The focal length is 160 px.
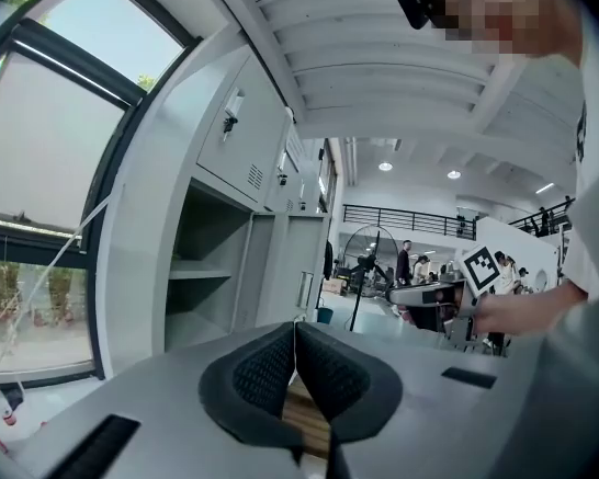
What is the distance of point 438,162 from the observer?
14.943 ft

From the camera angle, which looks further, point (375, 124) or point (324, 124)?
point (324, 124)

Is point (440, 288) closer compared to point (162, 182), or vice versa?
point (440, 288)

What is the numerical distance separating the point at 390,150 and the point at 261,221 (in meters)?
6.089

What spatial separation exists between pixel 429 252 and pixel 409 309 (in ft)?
20.691

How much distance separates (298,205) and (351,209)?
18.643 feet

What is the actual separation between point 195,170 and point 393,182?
6.404m

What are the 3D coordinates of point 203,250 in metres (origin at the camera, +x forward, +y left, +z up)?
(0.603, 0.382, -0.043)

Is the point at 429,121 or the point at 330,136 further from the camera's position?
the point at 330,136

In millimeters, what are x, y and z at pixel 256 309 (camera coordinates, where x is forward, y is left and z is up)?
(471, 131, -214)

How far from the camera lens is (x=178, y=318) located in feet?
1.631

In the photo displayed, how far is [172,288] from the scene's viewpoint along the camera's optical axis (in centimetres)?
64.8

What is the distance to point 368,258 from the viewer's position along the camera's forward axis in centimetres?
172.4

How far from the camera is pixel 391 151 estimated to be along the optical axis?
4.861m

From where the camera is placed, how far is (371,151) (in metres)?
5.229

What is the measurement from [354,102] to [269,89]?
1520 mm

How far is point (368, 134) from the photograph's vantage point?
157.9 cm

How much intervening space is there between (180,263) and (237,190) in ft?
0.922

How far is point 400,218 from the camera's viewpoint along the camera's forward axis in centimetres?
546.5

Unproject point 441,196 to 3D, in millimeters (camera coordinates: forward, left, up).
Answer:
(4649, -4868, 1478)

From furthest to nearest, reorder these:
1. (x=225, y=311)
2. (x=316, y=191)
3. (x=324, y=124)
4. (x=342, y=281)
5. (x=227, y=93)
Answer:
(x=342, y=281), (x=324, y=124), (x=316, y=191), (x=225, y=311), (x=227, y=93)

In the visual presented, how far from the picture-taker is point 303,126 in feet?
5.587

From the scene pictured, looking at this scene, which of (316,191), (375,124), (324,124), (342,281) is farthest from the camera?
(342,281)
